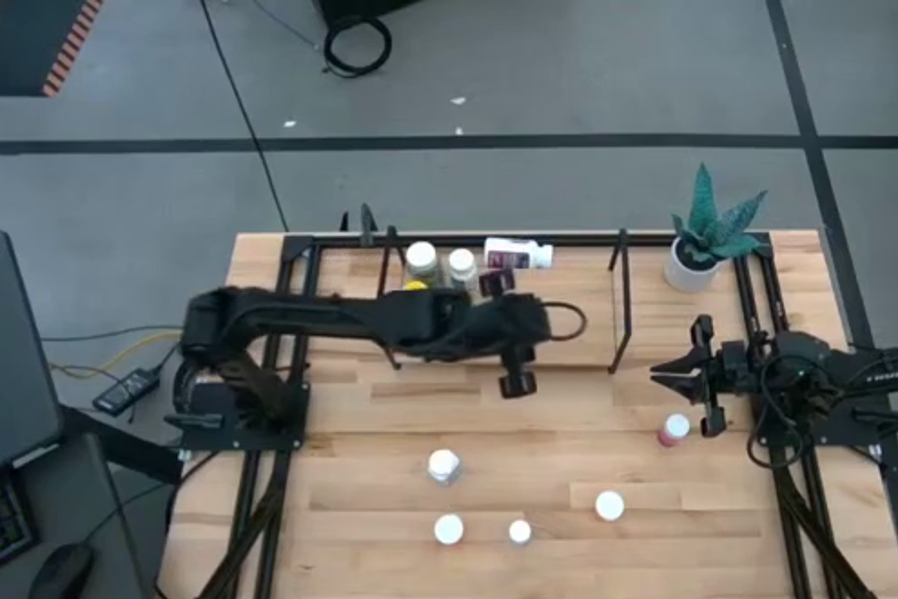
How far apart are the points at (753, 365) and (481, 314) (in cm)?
43.2
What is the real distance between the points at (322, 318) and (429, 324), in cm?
12.0
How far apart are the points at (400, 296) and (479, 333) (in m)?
0.103
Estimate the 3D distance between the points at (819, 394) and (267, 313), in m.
0.745
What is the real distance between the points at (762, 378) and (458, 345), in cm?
46.3
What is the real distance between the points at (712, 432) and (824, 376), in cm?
19.2
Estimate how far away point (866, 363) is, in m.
0.840
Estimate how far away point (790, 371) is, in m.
0.792
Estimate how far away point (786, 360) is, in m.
0.782
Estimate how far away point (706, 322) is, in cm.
87.6
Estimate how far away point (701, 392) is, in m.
0.835
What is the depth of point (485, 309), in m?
0.674
